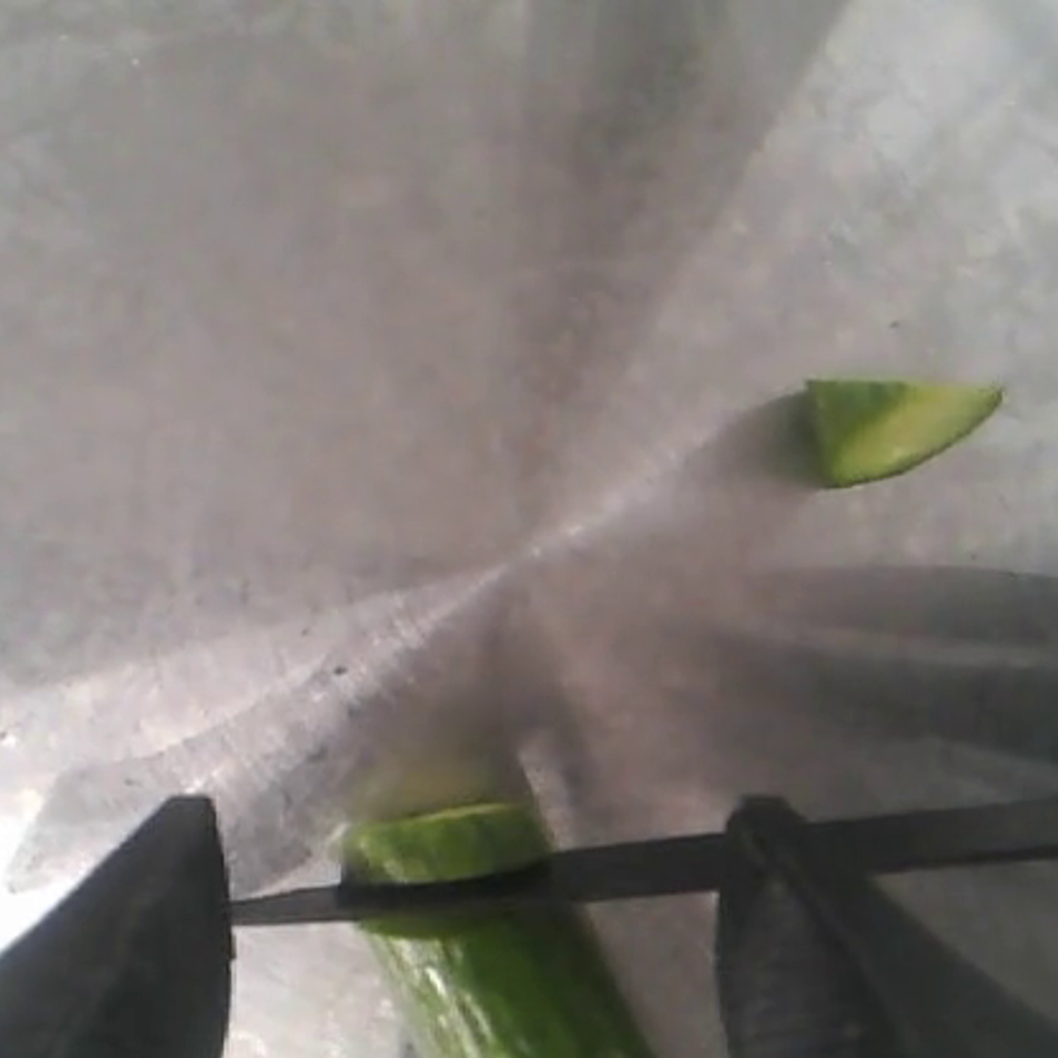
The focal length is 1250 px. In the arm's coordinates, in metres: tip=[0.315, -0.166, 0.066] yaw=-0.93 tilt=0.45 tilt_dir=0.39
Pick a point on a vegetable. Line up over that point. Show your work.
Vegetable: pixel (507, 1018)
Where the gripper would land: (443, 837)
Error right in the picture ≈ 0.007 m
Error up in the picture ≈ -0.019 m
Picture right, in the arm's axes = (cos(yaw), sin(yaw)) = (cos(-0.93), sin(-0.93)) = (0.598, -0.802)
Picture up, in the arm's axes = (-sin(yaw), cos(yaw)) = (0.802, 0.598)
Move = error right * picture right + error up * picture up = 0.007 * (0.598, -0.802) + (-0.019) * (0.802, 0.598) = (-0.011, -0.017) m
Goal = tip + move = (0.315, -0.166) + (-0.011, -0.017) = (0.304, -0.183) m
Length of the move = sqrt((-0.011)^2 + (-0.017)^2) = 0.02025 m
Lined up before the move (within 0.02 m)? 0.02025 >= 0.02, so no
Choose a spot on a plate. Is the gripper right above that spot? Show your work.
Plate: pixel (161, 385)
Where the gripper would land: (443, 837)
Error right in the picture ≈ -0.036 m
Error up in the picture ≈ 0.058 m
Picture right, in the arm's axes = (cos(yaw), sin(yaw)) = (cos(-0.93), sin(-0.93)) = (0.598, -0.802)
Picture up, in the arm's axes = (-sin(yaw), cos(yaw)) = (0.802, 0.598)
Move = error right * picture right + error up * picture up = -0.036 * (0.598, -0.802) + 0.058 * (0.802, 0.598) = (0.025, 0.064) m
Goal = tip + move = (0.315, -0.166) + (0.025, 0.064) = (0.340, -0.102) m
Length of the move = sqrt(0.025^2 + 0.064^2) = 0.069 m
Lined up (within 0.02 m)? 0.069 >= 0.02, so no
